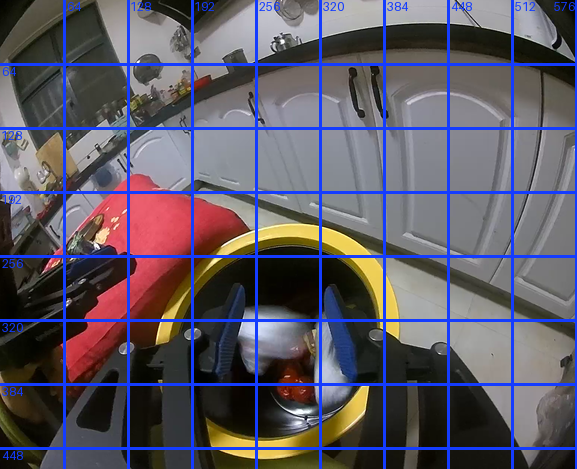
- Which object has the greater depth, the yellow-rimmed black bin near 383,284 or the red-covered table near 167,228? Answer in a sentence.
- Between the red-covered table near 167,228 and the yellow-rimmed black bin near 383,284, the one that lies farther from the camera is the red-covered table.
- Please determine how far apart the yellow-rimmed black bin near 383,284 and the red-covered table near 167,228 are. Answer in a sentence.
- The Euclidean distance from the yellow-rimmed black bin near 383,284 to the red-covered table near 167,228 measures 289 mm.
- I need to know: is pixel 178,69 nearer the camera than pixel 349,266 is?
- No.
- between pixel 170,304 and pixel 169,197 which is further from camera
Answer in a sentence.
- Of pixel 170,304 and pixel 169,197, the one farther from the camera is pixel 169,197.
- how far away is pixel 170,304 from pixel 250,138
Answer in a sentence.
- Between pixel 250,138 and pixel 170,304, the distance is 772 mm.
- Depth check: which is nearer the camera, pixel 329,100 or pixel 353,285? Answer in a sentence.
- Between pixel 353,285 and pixel 329,100, the nearer to the camera turns out to be pixel 353,285.
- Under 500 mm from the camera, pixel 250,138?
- No.
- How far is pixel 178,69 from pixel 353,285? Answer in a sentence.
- Taking depth into account, pixel 178,69 and pixel 353,285 are 2530 mm apart.
